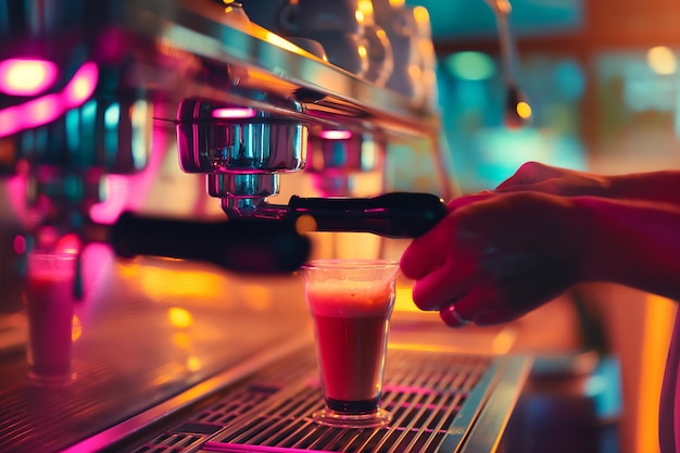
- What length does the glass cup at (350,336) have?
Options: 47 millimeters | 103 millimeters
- 103 millimeters
